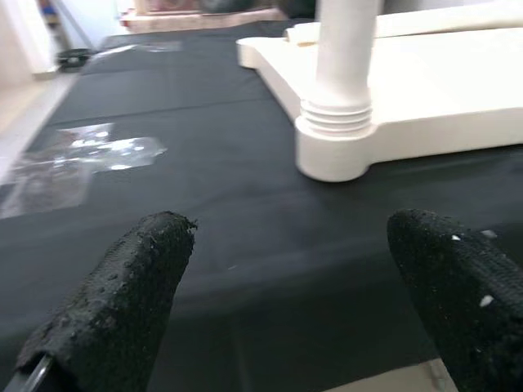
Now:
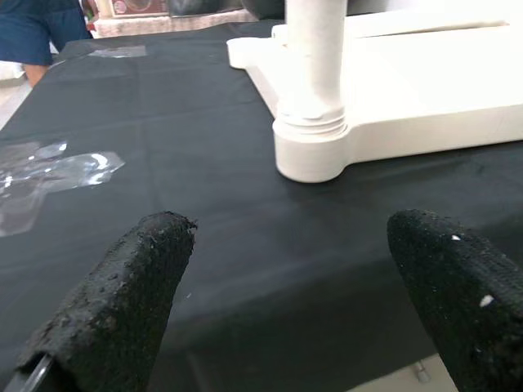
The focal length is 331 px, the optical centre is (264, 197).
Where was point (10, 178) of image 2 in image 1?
[63, 158]
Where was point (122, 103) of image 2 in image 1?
[159, 95]
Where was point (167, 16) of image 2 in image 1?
[199, 14]
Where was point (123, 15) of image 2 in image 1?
[156, 12]
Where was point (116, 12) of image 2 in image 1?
[149, 9]
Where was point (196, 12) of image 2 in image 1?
[227, 10]
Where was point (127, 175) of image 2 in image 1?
[166, 160]
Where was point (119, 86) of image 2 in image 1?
[156, 80]
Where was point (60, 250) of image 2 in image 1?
[110, 222]
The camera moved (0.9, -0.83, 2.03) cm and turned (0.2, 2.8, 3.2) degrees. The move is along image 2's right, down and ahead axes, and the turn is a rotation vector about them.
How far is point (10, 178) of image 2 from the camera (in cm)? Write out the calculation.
Match in image 1: (63, 158)
Lens distortion: small
Without the rotation = (63, 158) rotated by (-0.2, -2.8, -3.2) degrees = (38, 170)
Shift in x = 38 − 10 = 28 px
Pixels from centre = 38 − 264 = -226 px
Depth = (focal length × move right − pixels from centre × move ahead) ÷ shift = (331 × 0.9 − (-226) × 2.03) ÷ 28 = (297.9 − (-458.78)) ÷ 28 = 756.68 ÷ 28 = 27.0 cm
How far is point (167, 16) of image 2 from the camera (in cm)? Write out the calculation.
Match in image 1: (199, 14)
Lens distortion: small
Without the rotation = (199, 14) rotated by (-0.2, -2.8, -3.2) degrees = (172, 18)
Shift in x = 172 − 167 = 5 px, too small to triangulate
Depth ≈ 107.0 cm
